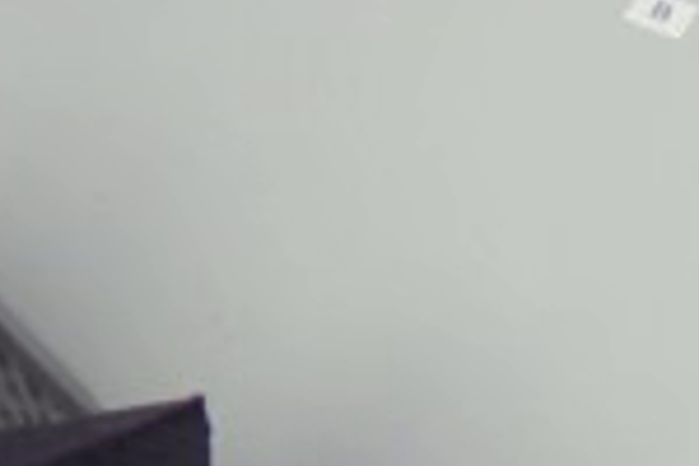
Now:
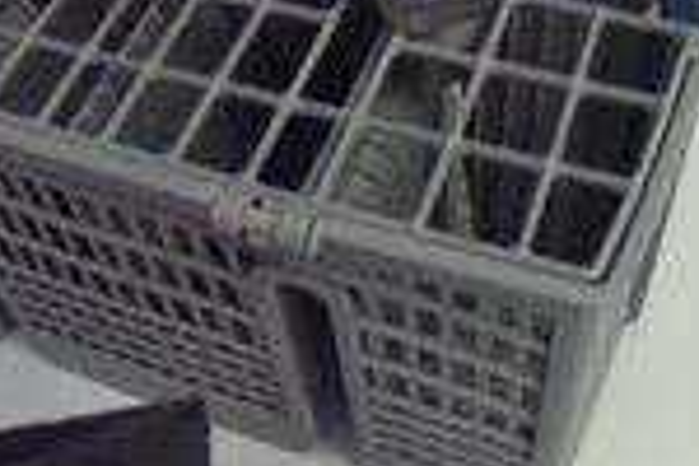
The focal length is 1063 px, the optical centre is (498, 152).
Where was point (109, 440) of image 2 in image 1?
on the gripper
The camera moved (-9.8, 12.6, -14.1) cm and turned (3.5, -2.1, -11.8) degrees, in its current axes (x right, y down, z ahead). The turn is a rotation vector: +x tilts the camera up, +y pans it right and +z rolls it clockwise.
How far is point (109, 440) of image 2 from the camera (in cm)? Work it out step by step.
Same point in image 1: it moves with the camera, so can't triangulate
Depth by eye ≈ 8.6 cm
